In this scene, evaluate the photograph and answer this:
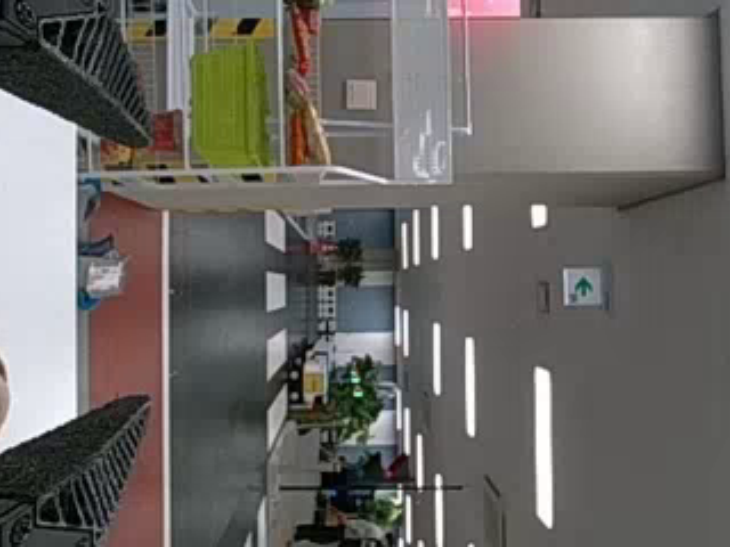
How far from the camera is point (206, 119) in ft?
4.624

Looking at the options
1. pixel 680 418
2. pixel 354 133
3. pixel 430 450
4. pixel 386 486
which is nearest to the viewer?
pixel 354 133

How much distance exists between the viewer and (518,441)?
15.329ft

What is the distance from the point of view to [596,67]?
212.0 cm

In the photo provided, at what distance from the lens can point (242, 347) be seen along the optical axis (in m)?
5.133

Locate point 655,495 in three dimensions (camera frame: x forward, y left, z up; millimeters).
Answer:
(2648, -1535, -1177)

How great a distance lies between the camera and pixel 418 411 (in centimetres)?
840.6

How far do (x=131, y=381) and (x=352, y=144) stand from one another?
5.406ft

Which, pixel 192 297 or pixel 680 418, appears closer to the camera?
pixel 680 418

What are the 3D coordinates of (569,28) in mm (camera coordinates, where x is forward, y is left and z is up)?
(2128, -873, 1052)

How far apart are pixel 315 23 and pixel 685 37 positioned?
1.646m

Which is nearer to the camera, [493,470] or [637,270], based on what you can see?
[637,270]

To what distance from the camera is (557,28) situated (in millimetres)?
2127

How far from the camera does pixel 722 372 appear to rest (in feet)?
7.169

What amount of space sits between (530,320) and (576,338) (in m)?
0.866

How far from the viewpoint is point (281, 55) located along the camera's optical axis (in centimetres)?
139.0

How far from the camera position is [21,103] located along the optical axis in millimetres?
433

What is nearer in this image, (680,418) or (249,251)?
(680,418)

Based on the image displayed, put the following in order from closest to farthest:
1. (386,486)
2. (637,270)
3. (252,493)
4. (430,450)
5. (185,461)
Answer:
(637,270), (185,461), (252,493), (386,486), (430,450)

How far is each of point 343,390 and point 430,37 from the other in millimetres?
7339

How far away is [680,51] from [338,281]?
23.805ft

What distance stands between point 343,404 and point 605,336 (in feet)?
18.909

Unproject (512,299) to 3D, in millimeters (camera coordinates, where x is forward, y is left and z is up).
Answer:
(4875, -1430, -256)
